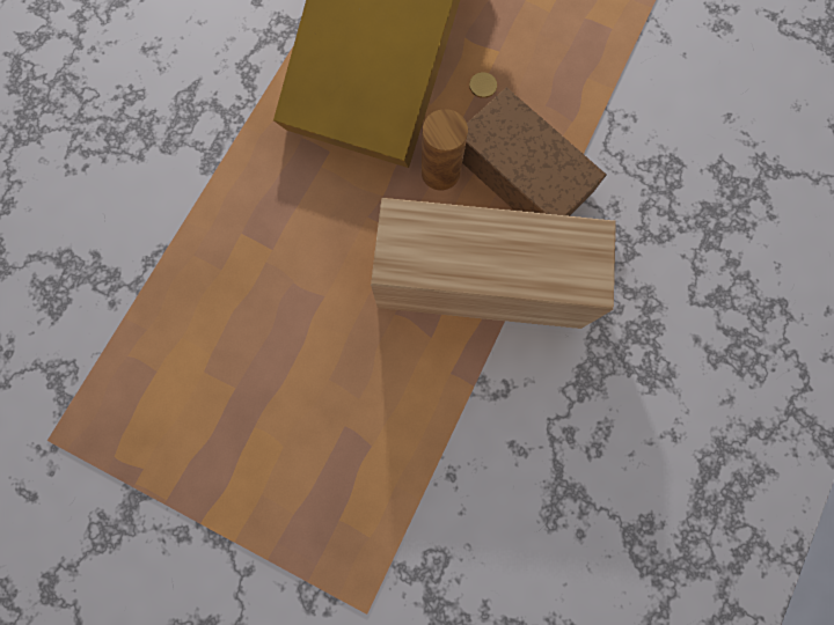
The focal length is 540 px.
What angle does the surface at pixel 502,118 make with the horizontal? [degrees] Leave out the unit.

0

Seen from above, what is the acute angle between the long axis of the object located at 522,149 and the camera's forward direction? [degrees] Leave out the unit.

47

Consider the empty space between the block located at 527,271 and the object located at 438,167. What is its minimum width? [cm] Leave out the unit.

4

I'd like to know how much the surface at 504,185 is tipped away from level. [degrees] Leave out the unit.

89

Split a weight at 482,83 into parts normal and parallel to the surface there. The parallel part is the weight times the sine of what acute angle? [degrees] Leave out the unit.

0

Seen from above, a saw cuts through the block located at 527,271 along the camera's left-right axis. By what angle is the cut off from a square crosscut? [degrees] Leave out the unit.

86

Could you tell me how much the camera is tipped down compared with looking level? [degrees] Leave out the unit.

78

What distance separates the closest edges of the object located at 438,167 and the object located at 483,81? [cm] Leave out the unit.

6

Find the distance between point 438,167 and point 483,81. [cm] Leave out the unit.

11

